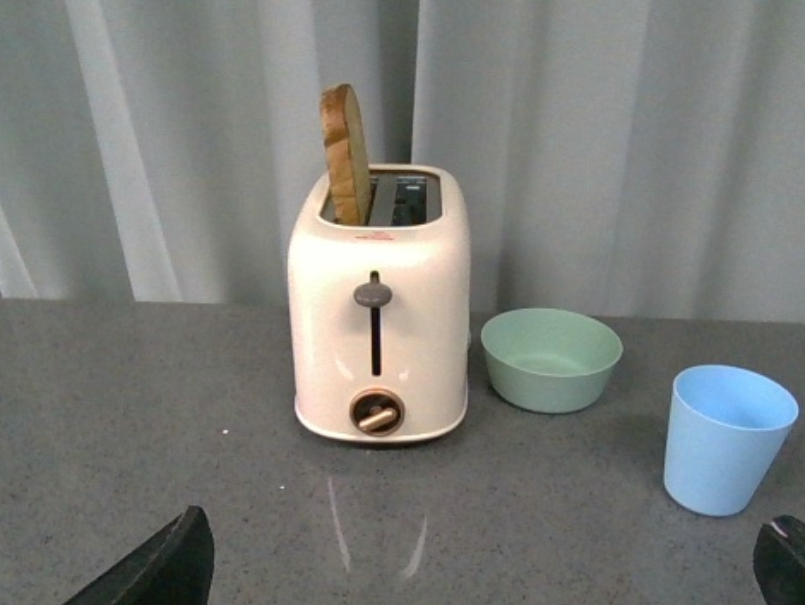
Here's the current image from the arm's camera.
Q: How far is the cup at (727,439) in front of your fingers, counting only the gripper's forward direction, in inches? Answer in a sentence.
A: Along where the gripper points, the separation between its tips and the cup at (727,439) is 10.9 inches.
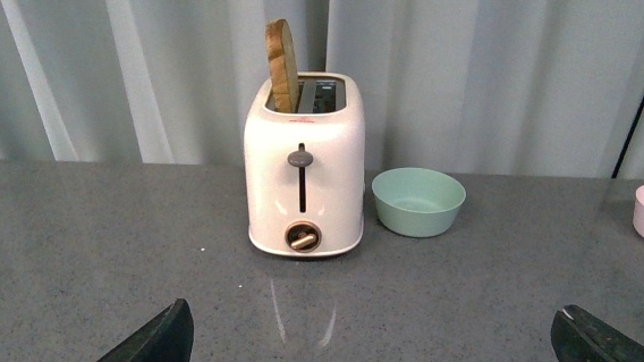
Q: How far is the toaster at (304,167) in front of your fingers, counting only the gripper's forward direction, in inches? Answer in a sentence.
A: Along where the gripper points, the separation between its tips and the toaster at (304,167) is 12.4 inches.
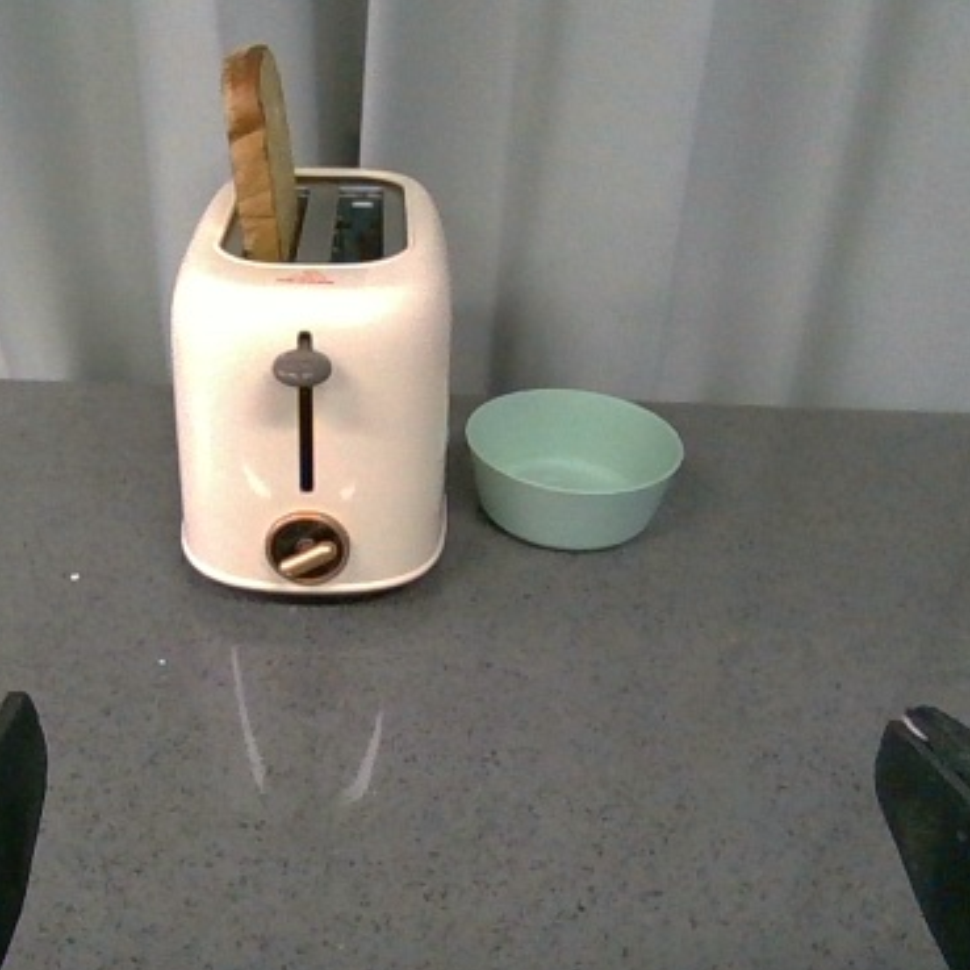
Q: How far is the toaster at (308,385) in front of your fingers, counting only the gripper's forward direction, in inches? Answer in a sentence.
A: Along where the gripper points, the separation between its tips and the toaster at (308,385) is 12.8 inches.
